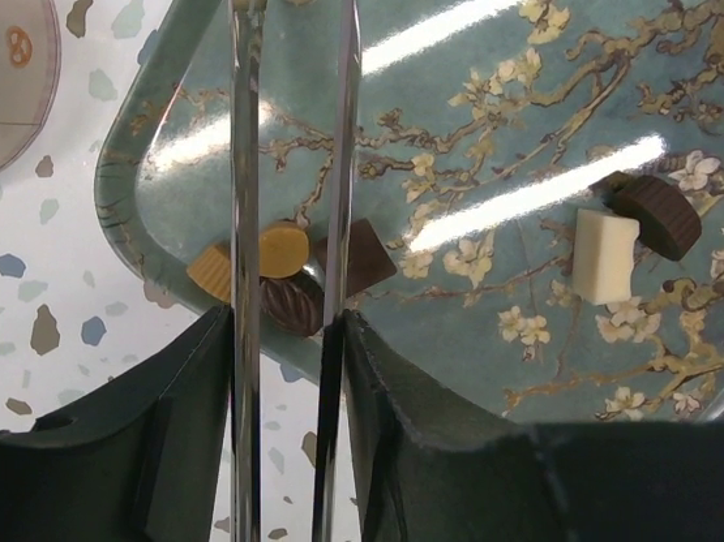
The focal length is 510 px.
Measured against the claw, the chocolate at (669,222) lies right.
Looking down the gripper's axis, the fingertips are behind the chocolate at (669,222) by 0.046m.
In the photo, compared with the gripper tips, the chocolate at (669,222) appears higher.
